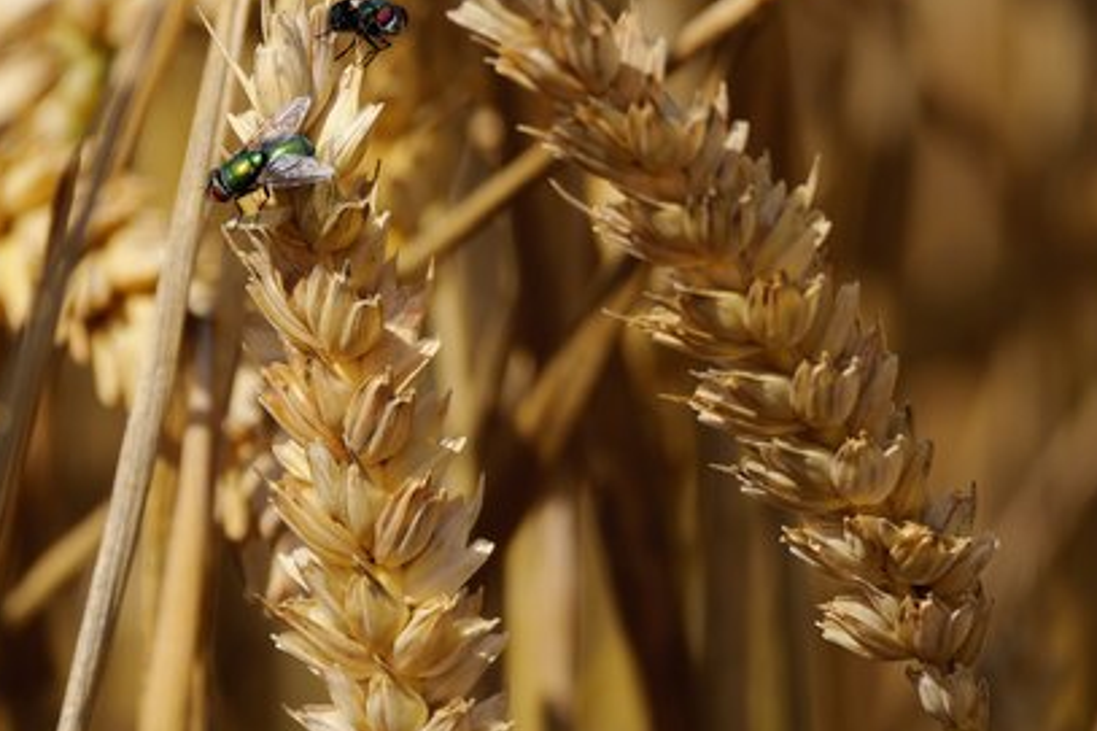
1. For this image, determine the depth of the green metallic fly at (270,157). Measure in cm. Leave out the unit.
20.1
2. Estimate the camera's range to point (653,643). Measure in cm. Leave out the unit.
29.8
3. Depth to point (440,79), please. Measure in cm. Leave out the unit.
29.5
4. Give the 3D distance separating the green metallic fly at (270,157) and point (653,643). Measure in cm. Leave out the unit.
11.7
5. Is point (799,365) more than 10 centimetres from where the picture was taken?
yes
6. please estimate depth for point (136,273)
Measure in cm. Leave out the unit.
26.1
